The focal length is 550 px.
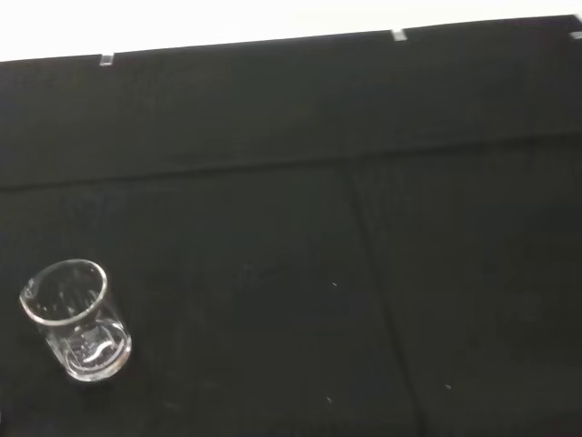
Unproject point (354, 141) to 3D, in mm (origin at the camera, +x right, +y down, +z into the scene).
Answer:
(84, -107, 767)

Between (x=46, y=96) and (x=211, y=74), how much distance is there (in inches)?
10.01

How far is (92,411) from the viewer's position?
0.494 metres

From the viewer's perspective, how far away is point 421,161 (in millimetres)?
732

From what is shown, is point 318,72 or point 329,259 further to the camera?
point 318,72

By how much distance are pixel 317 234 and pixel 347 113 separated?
0.829ft

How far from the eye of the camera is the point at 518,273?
23.32 inches

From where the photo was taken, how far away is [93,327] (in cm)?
47.0

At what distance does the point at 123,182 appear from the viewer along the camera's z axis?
714 millimetres

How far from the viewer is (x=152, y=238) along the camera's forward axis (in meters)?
0.642

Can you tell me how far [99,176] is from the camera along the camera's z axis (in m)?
0.725

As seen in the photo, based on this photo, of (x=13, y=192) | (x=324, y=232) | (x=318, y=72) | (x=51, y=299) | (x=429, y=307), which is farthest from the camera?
(x=318, y=72)

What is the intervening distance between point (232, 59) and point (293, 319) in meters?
0.540

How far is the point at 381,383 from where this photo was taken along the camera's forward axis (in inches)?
19.84

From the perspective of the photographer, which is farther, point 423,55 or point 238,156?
point 423,55

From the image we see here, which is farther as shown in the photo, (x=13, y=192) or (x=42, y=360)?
(x=13, y=192)

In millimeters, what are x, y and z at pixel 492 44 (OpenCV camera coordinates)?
(338, -298, 954)

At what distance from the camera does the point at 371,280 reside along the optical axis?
0.590 meters

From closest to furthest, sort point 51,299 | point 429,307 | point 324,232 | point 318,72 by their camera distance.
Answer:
point 51,299
point 429,307
point 324,232
point 318,72

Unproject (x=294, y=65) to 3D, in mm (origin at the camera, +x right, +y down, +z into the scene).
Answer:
(1, -255, 920)

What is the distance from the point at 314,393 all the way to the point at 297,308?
95 millimetres

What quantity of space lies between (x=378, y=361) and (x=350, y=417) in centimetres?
6.2
